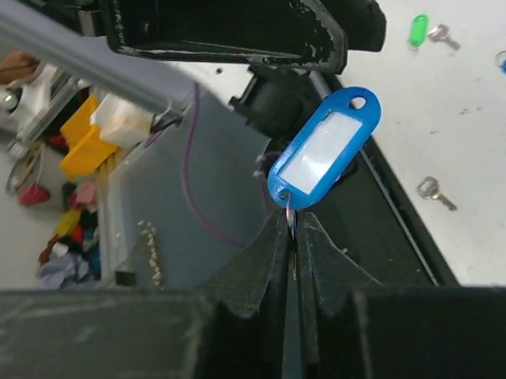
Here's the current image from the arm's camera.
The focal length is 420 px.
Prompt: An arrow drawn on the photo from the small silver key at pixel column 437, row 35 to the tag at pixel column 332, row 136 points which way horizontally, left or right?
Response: left

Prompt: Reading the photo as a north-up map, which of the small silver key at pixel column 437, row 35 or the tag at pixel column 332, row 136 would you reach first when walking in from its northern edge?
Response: the small silver key

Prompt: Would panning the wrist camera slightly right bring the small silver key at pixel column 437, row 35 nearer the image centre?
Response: yes

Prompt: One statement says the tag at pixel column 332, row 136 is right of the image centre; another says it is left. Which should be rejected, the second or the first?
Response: the second

